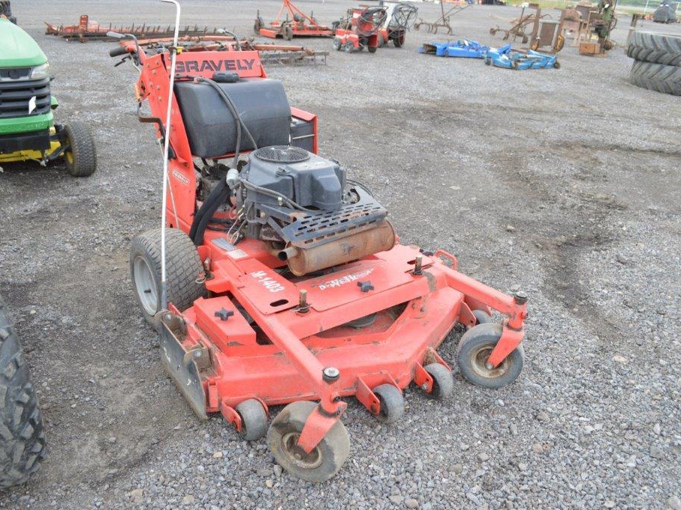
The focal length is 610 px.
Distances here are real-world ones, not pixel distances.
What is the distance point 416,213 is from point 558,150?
3.71 m

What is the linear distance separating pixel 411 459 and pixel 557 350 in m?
1.57

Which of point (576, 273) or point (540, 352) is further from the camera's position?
point (576, 273)

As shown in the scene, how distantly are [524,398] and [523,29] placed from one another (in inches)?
786

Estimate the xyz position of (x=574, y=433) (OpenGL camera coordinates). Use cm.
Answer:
(132, -101, -343)

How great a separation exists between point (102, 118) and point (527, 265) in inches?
255

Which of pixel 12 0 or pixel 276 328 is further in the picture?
pixel 12 0

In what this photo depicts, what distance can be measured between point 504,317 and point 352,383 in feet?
5.59

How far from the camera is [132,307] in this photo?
14.5ft

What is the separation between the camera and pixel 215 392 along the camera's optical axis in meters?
3.20

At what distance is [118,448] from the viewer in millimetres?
3132

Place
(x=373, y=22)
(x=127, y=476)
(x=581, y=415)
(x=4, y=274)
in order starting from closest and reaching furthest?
(x=127, y=476) < (x=581, y=415) < (x=4, y=274) < (x=373, y=22)

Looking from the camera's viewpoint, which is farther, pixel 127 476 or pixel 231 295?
pixel 231 295

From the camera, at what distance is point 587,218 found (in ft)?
21.5

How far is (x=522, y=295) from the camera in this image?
350 cm

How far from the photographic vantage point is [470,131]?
9.70m

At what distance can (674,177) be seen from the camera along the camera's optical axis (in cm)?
816

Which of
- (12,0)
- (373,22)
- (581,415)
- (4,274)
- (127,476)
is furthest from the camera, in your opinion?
(12,0)

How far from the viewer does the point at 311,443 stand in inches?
111

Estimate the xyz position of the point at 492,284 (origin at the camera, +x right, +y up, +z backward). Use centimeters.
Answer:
(126, -25, -504)

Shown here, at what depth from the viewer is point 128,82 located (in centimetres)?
1106

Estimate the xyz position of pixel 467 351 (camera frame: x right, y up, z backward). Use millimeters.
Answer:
(770, -585, -3696)

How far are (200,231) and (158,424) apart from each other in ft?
4.62
